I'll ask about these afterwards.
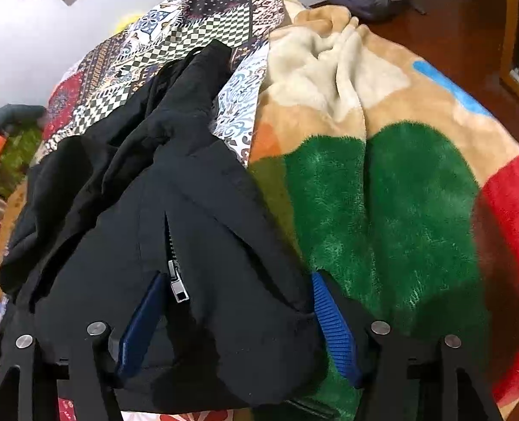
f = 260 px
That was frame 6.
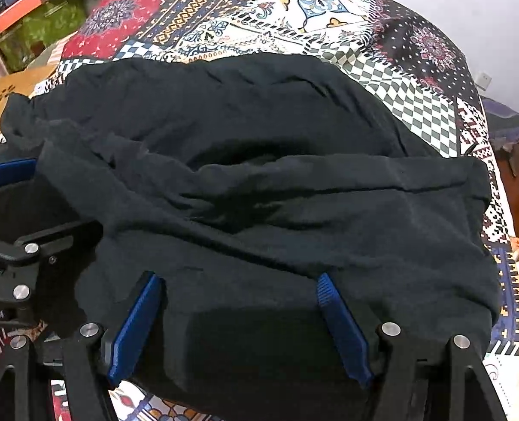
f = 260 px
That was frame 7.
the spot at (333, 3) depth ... 33.0 centimeters.
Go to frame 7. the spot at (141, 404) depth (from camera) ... 11.7 centimeters.
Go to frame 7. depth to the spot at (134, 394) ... 11.9 centimeters.
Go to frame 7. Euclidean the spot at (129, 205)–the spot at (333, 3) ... 44.6 centimeters.
